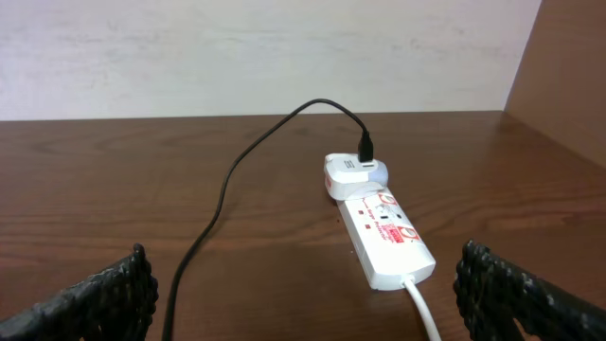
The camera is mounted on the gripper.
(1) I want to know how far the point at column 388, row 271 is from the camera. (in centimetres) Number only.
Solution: 26
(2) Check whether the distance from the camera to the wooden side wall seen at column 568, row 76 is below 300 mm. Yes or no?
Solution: No
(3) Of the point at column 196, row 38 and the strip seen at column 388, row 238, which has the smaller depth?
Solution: strip seen at column 388, row 238
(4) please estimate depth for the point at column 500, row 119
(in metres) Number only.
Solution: 0.62
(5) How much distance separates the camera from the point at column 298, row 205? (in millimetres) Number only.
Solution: 371
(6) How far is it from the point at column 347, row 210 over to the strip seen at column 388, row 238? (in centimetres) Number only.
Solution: 5
